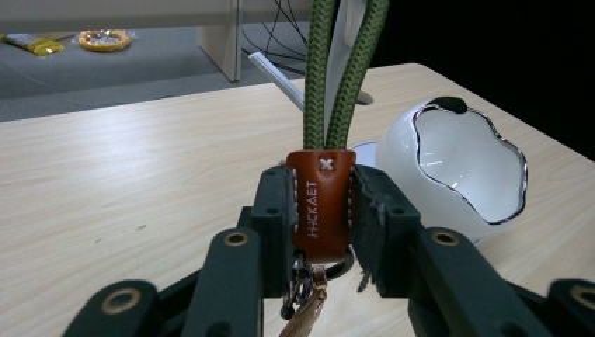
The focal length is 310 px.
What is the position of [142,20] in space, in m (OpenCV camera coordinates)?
(-0.664, -0.635, 1.293)

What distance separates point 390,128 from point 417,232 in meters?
0.213

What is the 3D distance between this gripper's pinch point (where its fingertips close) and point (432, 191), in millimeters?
149

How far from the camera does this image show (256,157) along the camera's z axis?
35.2 centimetres

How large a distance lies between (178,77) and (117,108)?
141.6cm

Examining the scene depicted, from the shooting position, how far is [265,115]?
0.418m

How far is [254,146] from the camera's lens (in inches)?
14.41

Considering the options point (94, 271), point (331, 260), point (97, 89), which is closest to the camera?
point (331, 260)

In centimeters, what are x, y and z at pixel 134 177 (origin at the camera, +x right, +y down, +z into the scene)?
(-16.3, 0.9, 30.2)

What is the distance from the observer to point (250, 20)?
1.548 meters

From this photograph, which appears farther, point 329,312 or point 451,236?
point 329,312

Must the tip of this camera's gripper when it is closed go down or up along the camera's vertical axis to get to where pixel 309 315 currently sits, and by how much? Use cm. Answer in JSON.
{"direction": "down", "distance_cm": 3.8}

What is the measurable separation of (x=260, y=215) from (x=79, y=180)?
0.964 feet

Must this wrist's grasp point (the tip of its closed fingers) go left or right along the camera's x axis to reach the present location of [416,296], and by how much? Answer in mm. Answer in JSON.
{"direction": "right", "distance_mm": 19}

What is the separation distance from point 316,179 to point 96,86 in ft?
5.744

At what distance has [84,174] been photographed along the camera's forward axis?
29.5 cm

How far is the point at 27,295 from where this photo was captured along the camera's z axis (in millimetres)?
209

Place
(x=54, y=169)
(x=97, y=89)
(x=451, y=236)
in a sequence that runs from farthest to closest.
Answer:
(x=97, y=89)
(x=54, y=169)
(x=451, y=236)

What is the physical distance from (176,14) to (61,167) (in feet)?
4.236

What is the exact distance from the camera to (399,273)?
0.253ft

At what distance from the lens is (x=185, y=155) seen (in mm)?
337

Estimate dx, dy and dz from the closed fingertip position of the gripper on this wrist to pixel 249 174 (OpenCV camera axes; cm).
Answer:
(-6.2, -0.1, 21.6)

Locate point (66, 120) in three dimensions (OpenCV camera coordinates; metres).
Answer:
(-0.268, -0.057, 0.350)

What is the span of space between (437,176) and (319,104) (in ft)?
0.873

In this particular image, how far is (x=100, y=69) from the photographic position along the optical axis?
159.4cm

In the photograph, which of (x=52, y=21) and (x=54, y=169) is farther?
(x=52, y=21)
